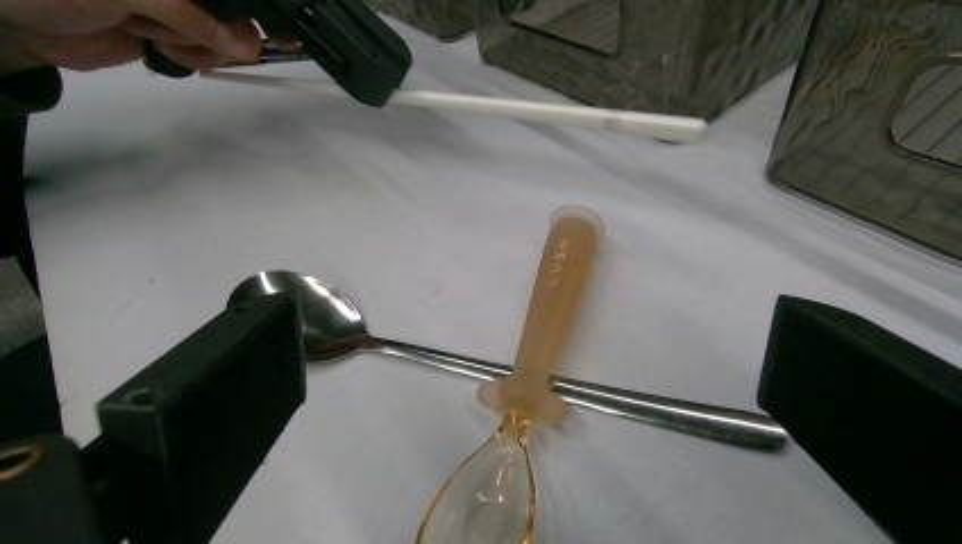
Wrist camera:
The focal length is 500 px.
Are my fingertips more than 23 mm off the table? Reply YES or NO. YES
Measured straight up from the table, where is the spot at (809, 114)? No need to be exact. 31 mm
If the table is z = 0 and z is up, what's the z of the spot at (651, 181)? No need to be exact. 0 mm
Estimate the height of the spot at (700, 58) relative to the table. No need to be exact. 38 mm
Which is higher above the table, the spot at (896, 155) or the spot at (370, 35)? the spot at (370, 35)
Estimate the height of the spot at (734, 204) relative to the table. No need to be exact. 0 mm
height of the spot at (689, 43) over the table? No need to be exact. 45 mm
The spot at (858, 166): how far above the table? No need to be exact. 19 mm
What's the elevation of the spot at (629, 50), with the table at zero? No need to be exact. 37 mm
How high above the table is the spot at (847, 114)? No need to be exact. 35 mm
